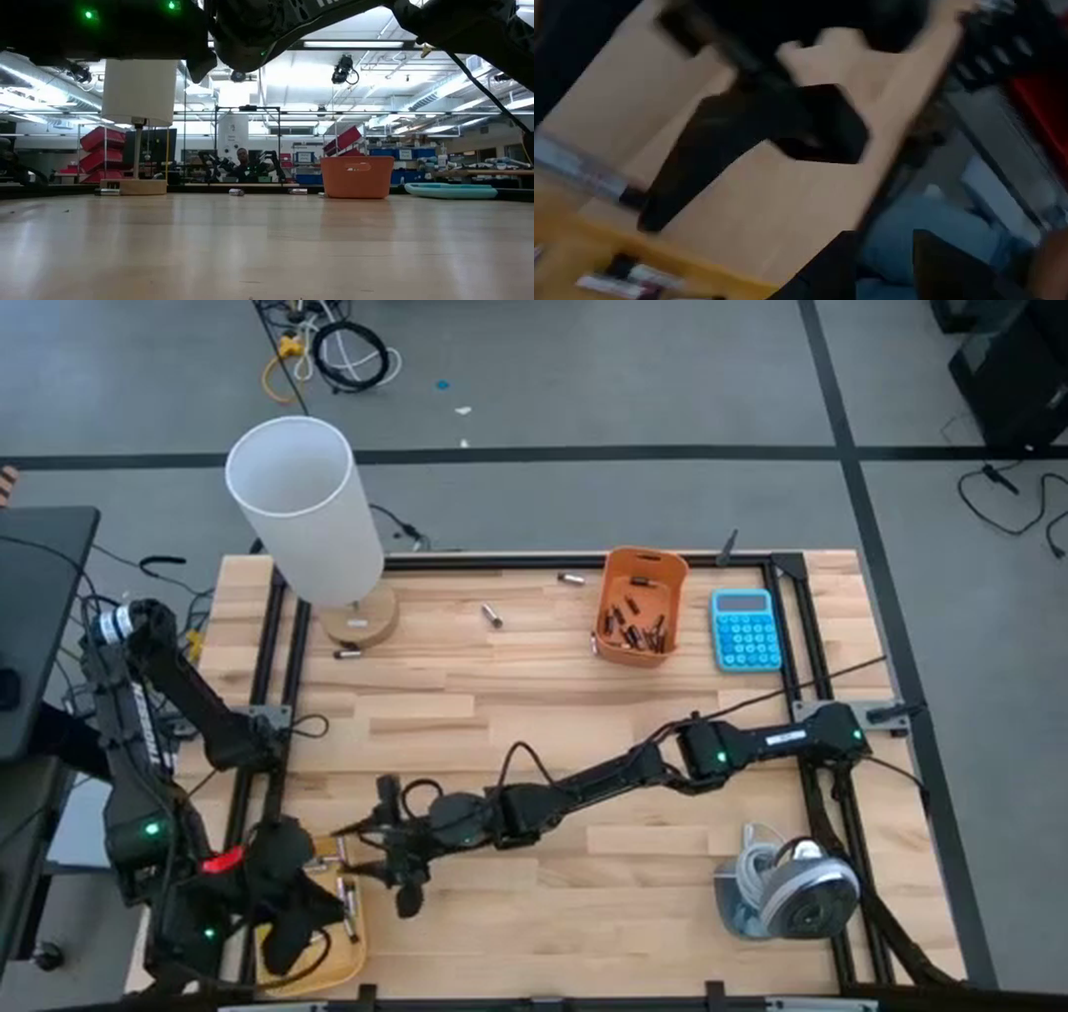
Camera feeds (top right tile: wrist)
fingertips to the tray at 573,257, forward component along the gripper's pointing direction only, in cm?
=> 9.7 centimetres
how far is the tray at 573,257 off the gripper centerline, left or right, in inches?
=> left 7.6 inches
